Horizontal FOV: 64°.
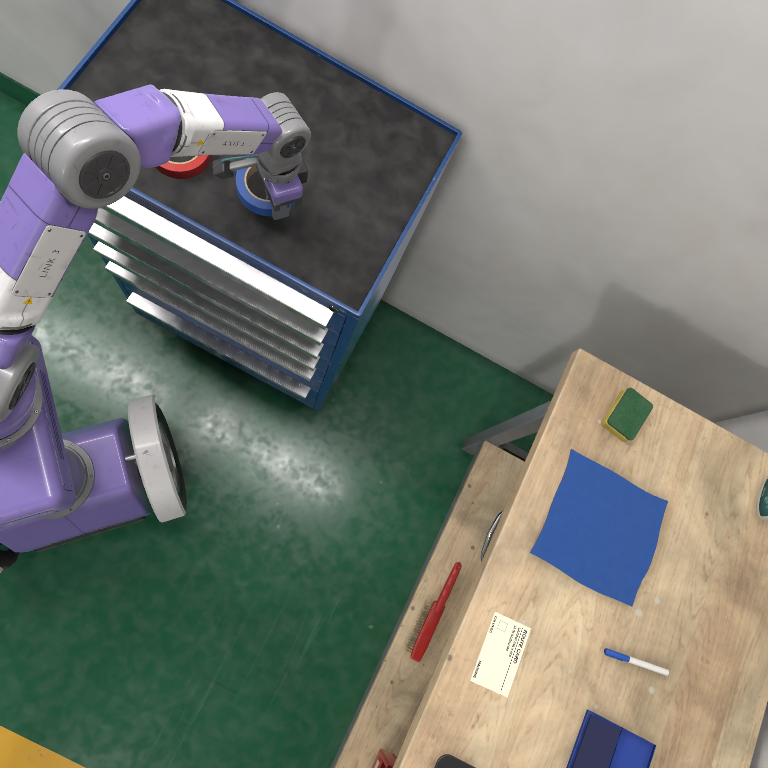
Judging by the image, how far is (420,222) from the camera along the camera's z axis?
1.629m

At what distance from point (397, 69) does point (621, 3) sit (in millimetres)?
445

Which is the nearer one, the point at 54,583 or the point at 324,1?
the point at 324,1

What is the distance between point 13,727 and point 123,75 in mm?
1712

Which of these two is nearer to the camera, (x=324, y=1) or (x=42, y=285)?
(x=42, y=285)

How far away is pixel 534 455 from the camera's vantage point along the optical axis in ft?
4.014

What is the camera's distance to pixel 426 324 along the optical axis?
2195 millimetres

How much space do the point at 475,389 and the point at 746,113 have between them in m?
1.326

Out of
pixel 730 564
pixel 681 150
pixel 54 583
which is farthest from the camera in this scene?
pixel 54 583

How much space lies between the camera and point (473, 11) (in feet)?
3.294

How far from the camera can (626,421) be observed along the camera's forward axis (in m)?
1.240

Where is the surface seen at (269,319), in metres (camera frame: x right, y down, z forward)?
(-0.253, -0.142, 1.361)

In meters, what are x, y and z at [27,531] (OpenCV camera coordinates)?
(-0.889, 0.368, 1.538)

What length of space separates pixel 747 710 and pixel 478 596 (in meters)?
0.575

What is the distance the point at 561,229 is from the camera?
4.549 ft

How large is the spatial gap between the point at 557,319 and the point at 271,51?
100.3 cm

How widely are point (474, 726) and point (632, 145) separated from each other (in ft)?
3.496

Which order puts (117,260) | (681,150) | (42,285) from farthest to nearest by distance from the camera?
(117,260) > (681,150) > (42,285)

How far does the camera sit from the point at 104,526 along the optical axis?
1.668 meters

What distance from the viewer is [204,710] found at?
180.0 centimetres

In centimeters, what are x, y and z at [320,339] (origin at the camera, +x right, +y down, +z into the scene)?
(-13.0, -9.1, 125.9)

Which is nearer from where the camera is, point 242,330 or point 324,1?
point 324,1

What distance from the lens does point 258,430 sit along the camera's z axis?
200.7cm
